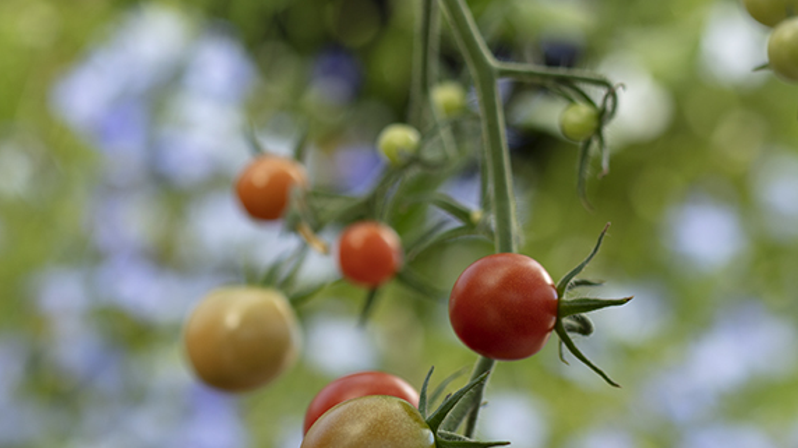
### Give the depth of the red ripe tomato seen at column 357, row 390 relative to the camera.
The range from the camera to the red ripe tomato seen at column 357, row 390 is 423 millimetres.

